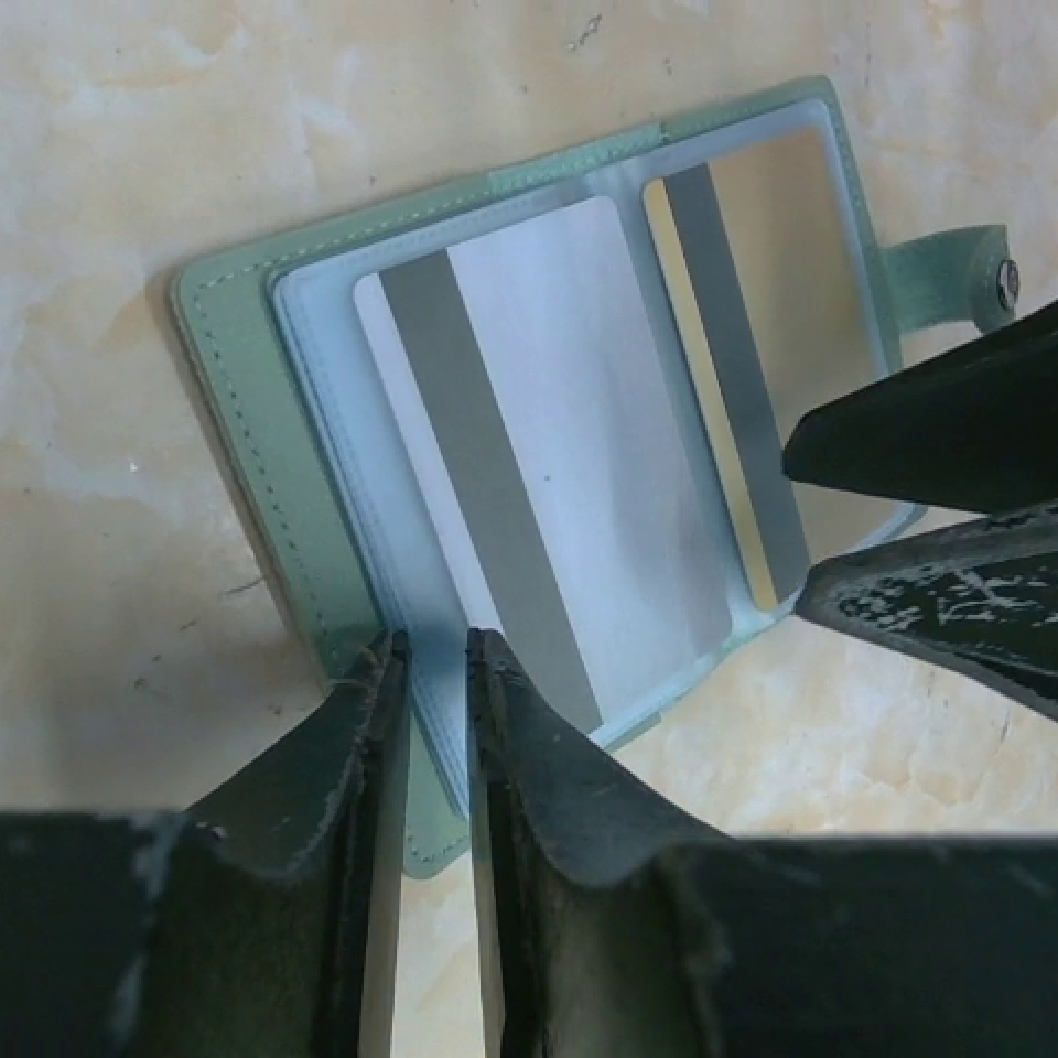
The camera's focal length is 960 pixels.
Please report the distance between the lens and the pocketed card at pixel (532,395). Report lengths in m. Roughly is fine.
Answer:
about 0.16 meters
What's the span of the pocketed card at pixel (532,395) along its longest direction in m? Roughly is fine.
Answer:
about 0.09 meters
